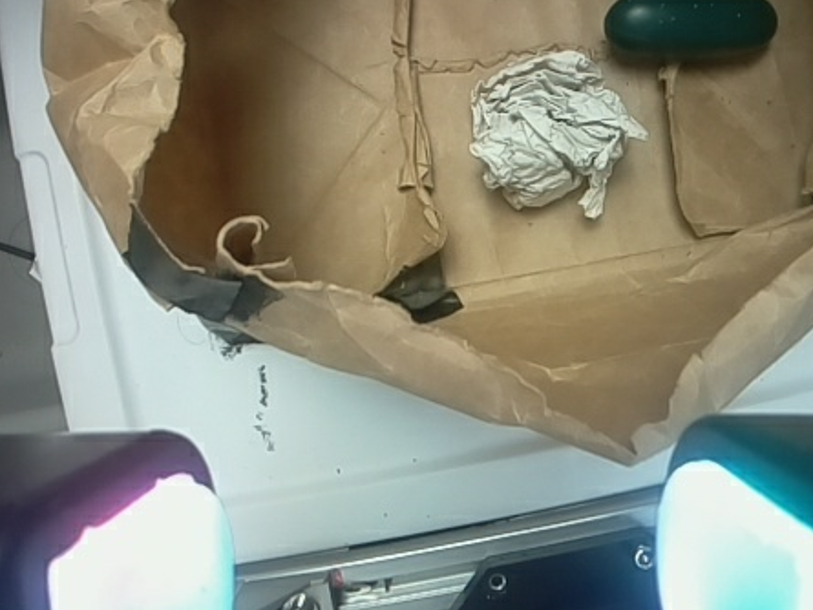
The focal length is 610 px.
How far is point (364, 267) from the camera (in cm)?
24.4
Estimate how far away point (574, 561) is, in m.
0.239
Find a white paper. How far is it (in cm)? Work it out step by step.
Pixel: (552, 128)
Opposite edges: (500, 71), (601, 205)
Size in pixels = sqrt((601 - 500)^2 + (205 - 71)^2) = 168 px
True size: about 6.4 cm
Depth = focal length * true size / size in pixels = 610 * 6.4 / 168 = 23.2 cm
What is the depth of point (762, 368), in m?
0.133
